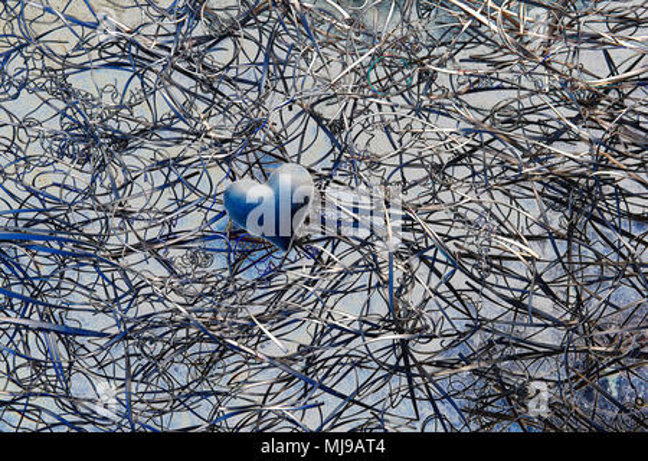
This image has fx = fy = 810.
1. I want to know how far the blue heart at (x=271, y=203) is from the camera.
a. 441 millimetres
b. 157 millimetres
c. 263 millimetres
a.
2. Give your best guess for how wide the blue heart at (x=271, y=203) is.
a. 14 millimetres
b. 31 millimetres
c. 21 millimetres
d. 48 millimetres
d.
